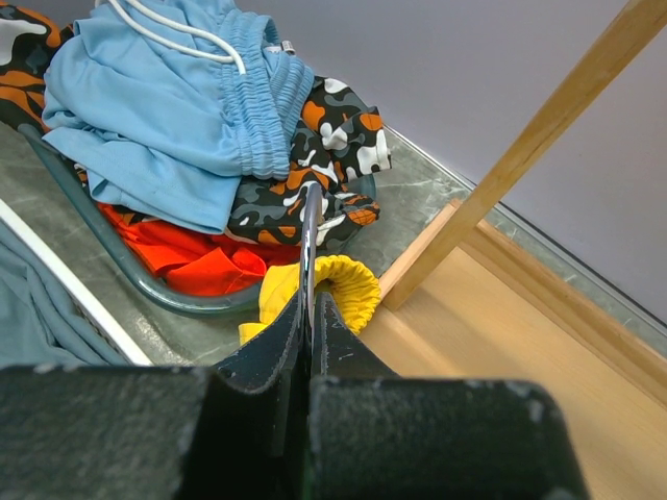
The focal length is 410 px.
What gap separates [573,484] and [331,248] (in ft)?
1.069

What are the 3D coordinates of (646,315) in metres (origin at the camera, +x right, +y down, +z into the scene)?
(0.405, 0.080, 0.519)

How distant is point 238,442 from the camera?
4.8 centimetres

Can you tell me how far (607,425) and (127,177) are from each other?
51.9 cm

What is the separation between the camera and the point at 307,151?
40.3 cm

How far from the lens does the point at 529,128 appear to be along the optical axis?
215mm

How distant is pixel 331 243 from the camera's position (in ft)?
1.142

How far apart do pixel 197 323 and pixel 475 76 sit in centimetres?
40.6

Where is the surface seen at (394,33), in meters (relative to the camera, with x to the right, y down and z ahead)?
(0.075, -0.265, 0.490)

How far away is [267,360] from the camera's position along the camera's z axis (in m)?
0.083

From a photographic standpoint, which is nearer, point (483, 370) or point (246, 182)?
point (246, 182)

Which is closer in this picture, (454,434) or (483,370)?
(454,434)

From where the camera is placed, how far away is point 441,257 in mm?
330

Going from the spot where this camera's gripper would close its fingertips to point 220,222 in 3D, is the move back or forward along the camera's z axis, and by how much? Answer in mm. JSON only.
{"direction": "forward", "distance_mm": 177}

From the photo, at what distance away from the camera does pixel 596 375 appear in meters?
0.444

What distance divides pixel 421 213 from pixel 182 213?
0.979 ft

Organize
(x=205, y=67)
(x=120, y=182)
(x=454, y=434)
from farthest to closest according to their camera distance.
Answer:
(x=205, y=67)
(x=120, y=182)
(x=454, y=434)

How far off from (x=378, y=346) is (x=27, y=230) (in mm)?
320

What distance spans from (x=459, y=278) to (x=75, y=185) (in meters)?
0.395

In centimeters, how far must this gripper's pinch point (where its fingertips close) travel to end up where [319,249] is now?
20.3

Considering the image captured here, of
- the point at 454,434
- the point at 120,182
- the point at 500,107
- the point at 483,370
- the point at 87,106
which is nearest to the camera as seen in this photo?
the point at 454,434

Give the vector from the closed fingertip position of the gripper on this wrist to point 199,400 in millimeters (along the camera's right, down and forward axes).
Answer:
(-5, -5, -115)

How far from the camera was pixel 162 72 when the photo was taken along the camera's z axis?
37.8cm

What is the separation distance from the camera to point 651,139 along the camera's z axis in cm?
40.0

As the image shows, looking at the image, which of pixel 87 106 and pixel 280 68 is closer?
pixel 87 106

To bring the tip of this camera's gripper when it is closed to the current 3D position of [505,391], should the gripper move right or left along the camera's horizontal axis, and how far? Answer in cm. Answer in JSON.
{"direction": "right", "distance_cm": 2.0}

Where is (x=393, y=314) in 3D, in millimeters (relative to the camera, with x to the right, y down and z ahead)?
(65, 65, 432)
